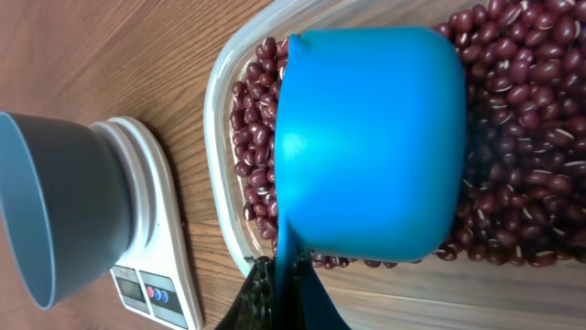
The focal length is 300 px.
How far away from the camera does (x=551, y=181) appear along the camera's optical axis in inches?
3.59

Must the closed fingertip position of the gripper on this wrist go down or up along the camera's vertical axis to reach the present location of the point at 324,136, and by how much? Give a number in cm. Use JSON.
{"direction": "up", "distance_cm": 4.2}

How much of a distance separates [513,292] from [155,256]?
0.911 feet

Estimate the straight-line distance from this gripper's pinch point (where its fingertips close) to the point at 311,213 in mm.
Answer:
25

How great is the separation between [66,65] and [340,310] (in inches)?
18.72

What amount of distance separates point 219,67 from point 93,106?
0.341m

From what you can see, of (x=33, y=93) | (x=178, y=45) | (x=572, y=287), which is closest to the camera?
(x=572, y=287)

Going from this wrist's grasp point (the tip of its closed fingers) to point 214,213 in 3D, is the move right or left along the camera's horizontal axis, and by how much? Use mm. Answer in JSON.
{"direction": "left", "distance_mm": 65}

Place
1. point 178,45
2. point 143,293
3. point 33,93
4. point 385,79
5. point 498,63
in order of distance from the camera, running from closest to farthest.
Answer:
point 385,79
point 498,63
point 178,45
point 143,293
point 33,93

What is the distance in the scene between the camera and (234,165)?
0.134 meters

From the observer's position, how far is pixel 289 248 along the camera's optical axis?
83 mm

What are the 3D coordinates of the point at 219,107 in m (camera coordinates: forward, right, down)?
(0.129, -0.031, -0.024)

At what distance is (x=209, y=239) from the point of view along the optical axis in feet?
0.870

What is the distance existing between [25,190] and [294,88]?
1.130ft

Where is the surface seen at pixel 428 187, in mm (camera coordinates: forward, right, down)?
(74, 34, 6)

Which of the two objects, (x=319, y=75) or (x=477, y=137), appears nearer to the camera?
(x=319, y=75)

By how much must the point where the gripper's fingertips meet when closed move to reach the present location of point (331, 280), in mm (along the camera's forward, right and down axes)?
(98, 27, 41)

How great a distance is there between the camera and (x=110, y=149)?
0.257m

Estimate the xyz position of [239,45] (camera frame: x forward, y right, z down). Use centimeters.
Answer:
(11.5, -2.0, -4.6)

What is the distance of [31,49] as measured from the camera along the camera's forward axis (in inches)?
19.88

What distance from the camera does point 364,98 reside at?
0.078m

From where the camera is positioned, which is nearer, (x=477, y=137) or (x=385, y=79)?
(x=385, y=79)

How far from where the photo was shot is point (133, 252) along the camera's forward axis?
11.11 inches

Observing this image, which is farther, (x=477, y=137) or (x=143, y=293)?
(x=143, y=293)

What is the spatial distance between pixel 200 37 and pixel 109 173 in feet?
0.439

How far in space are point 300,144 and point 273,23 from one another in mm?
52

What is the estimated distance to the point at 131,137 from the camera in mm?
275
